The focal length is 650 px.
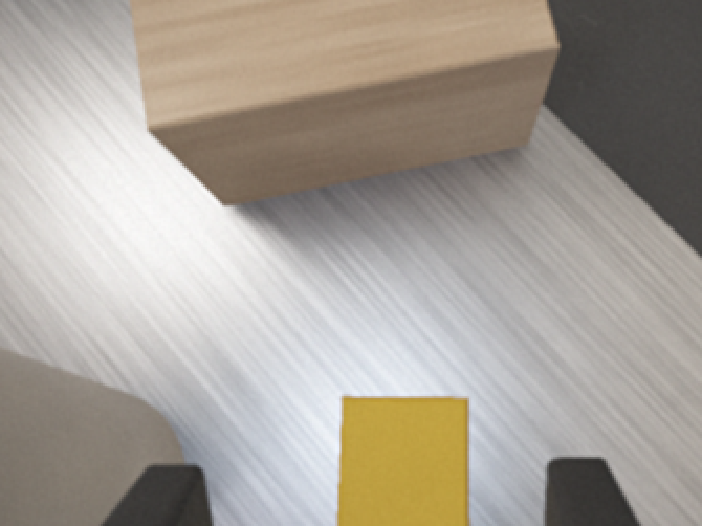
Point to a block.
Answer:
(403, 468)

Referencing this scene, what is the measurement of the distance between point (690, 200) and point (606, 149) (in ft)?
0.11

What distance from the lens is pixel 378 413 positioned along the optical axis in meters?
0.17

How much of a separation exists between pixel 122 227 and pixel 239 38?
91mm

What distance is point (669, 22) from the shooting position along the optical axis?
0.765 ft

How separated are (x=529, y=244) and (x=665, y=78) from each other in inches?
3.19

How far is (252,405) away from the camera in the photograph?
21.8cm

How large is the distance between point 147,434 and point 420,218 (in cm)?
11.0

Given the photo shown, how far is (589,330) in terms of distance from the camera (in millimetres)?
209

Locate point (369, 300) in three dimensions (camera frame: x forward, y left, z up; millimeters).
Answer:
(221, -7, -13)

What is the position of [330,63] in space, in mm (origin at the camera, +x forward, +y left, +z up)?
(174, 5, 52)

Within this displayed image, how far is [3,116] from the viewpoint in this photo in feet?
0.84

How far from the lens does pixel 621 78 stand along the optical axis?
0.755 ft

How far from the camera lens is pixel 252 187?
0.732 feet

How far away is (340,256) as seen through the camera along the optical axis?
0.743 feet
